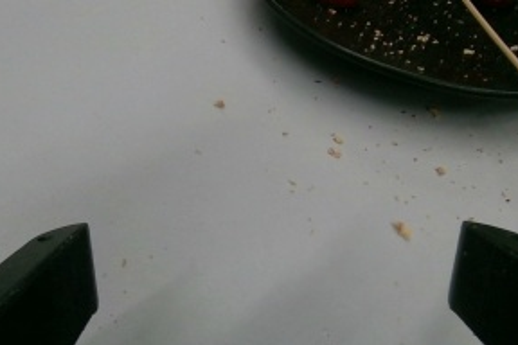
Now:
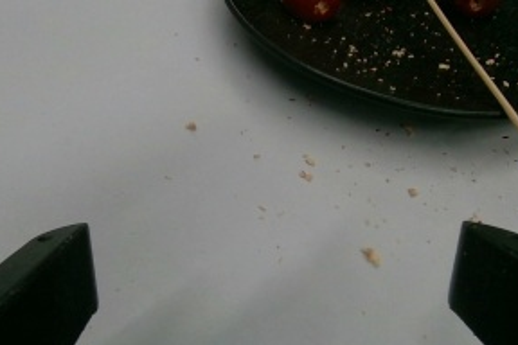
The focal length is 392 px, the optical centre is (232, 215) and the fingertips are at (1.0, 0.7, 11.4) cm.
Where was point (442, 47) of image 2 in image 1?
[466, 34]
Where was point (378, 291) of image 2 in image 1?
[410, 264]
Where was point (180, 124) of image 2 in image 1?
[206, 103]
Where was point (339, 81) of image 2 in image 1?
[368, 60]
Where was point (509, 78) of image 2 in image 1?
out of view
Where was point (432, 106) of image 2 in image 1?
[461, 85]
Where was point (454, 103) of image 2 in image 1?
[482, 83]
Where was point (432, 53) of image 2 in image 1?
[456, 39]
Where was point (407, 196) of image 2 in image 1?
[435, 175]
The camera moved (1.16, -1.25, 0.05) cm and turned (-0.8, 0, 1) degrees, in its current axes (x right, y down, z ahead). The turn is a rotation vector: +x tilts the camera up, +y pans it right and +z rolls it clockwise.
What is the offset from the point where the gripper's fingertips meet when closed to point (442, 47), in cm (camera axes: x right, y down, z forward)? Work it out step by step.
Same point in image 1: (466, 34)
Lens distortion: small
Without the rotation = (466, 34) rotated by (0.8, 0, -1) degrees = (464, 23)
Shift in y = 23 - 47 = -24 px
Pixels from centre = 23 - 215 = -192 px
Depth = (focal length · move down - pixels from centre · move ahead) / shift = (392 · (-1.25) - (-192) · 0.05) / (-24) = (-490 - (-9.6)) / (-24) = -480.4 / (-24) = 20.0 cm
Right of the camera ≈ 10.9 cm
Down from the camera ≈ -8.7 cm
From the fingertips = (right, down, depth) - fingertips = (10.9, -8.7, 20.0) - (1.0, 0.7, 11.4) = (9.9, -9.4, 8.6) cm
Between the fingers? no
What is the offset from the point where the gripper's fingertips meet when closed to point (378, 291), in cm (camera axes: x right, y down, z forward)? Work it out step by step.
Same point in image 1: (410, 264)
Lens distortion: small
Without the rotation = (410, 264) rotated by (0.8, 0, -1) degrees = (410, 255)
Shift in y = 255 - 291 = -36 px
Pixels from centre = 255 - 215 = 40 px
Depth = (focal length · move down - pixels from centre · move ahead) / shift = (392 · (-1.25) - 40 · 0.05) / (-36) = (-490 - 2) / (-36) = -492 / (-36) = 13.7 cm
Right of the camera = (x - centre x) · depth / focal length = (378 - 232) · 13.7 / 392 = 5.1 cm
Down from the camera = (y - centre y) · depth / focal length = (291 - 215) · 13.7 / 392 = 2.7 cm
From the fingertips = (right, down, depth) - fingertips = (5.1, 2.7, 13.7) - (1.0, 0.7, 11.4) = (4.1, 2.0, 2.3) cm
Between the fingers? no
